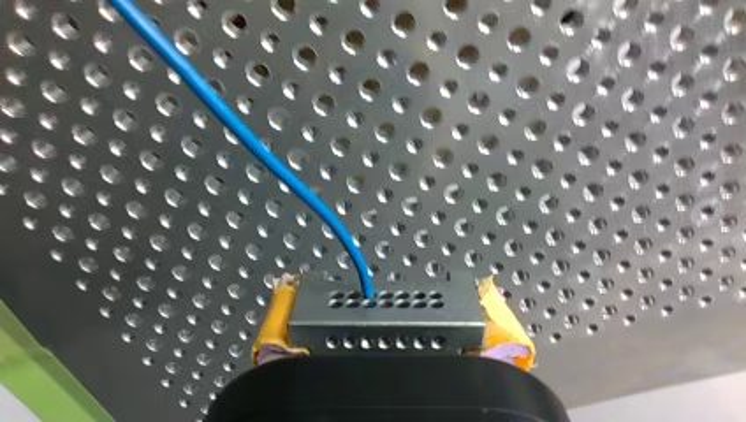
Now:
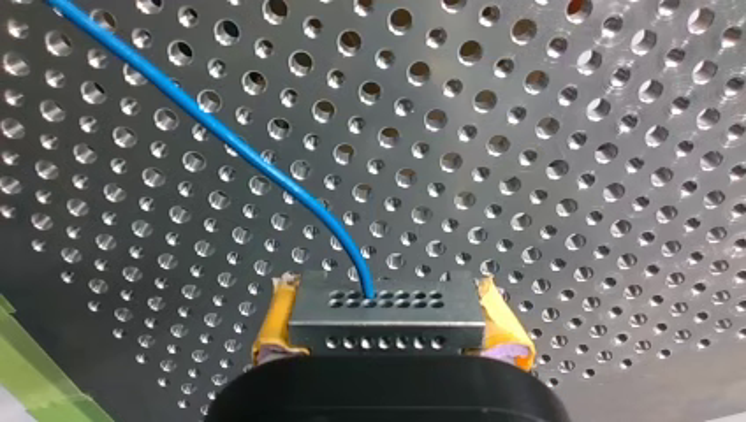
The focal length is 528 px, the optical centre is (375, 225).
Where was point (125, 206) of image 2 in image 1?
[121, 187]
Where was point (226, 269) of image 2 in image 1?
[216, 252]
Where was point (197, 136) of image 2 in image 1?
[198, 122]
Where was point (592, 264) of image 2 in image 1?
[568, 258]
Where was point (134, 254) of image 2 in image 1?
[127, 234]
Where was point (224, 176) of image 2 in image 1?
[222, 162]
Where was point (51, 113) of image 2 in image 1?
[54, 94]
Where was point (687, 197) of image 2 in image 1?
[660, 199]
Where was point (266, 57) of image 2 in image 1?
[272, 50]
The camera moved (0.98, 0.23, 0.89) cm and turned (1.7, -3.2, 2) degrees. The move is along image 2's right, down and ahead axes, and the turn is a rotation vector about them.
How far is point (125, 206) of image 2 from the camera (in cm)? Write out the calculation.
Same point in image 1: (121, 187)
Lens distortion: small
With the camera's turn undone = (121, 187) rotated by (-1.7, 3.2, -2) degrees = (156, 212)
Parallax in x = 156 - 125 = 31 px
Pixels from centre = 156 - 375 = -219 px
Depth = (focal length * move right - pixels from centre * move ahead) / parallax = (528 * 0.98 - (-219) * 0.89) / 31 = (517.44 - (-194.91)) / 31 = 712.35 / 31 = 23.0 cm
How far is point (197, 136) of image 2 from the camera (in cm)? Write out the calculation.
Same point in image 1: (198, 122)
Lens distortion: small
With the camera's turn undone = (198, 122) rotated by (-1.7, 3.2, -2) degrees = (228, 145)
Parallax in x = 228 - 197 = 31 px
Pixels from centre = 228 - 375 = -147 px
Depth = (focal length * move right - pixels from centre * move ahead) / parallax = (528 * 0.98 - (-147) * 0.89) / 31 = (517.44 - (-130.83)) / 31 = 648.27 / 31 = 20.9 cm
